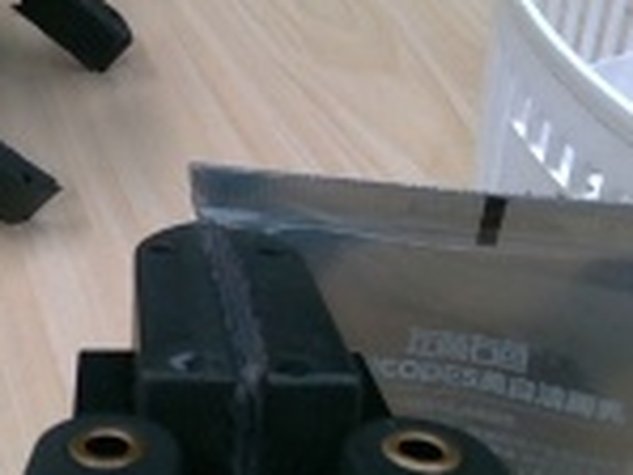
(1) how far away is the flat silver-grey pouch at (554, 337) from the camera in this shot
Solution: That's 9.0 cm.
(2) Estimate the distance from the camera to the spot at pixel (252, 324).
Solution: The depth is 8.3 cm.
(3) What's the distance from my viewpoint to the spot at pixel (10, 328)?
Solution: It's about 26.1 cm away.
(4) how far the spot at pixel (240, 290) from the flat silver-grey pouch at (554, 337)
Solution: ~2.9 cm
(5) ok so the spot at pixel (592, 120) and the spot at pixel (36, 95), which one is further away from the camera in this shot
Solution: The spot at pixel (36, 95), it's more distant.
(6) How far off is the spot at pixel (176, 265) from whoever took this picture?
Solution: That's 9.6 cm.
